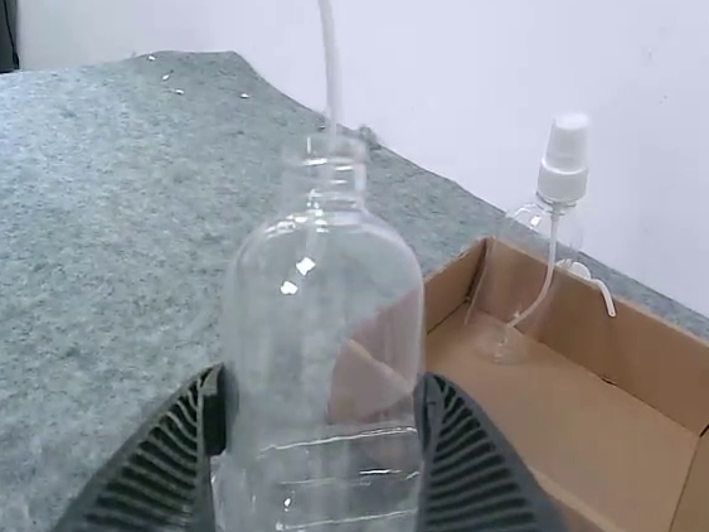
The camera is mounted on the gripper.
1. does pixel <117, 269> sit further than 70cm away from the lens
Nope
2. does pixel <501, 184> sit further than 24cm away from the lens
Yep
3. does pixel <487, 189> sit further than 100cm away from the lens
Nope
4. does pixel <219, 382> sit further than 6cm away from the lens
Yep
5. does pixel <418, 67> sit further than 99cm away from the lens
Nope
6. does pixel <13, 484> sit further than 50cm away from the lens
Nope
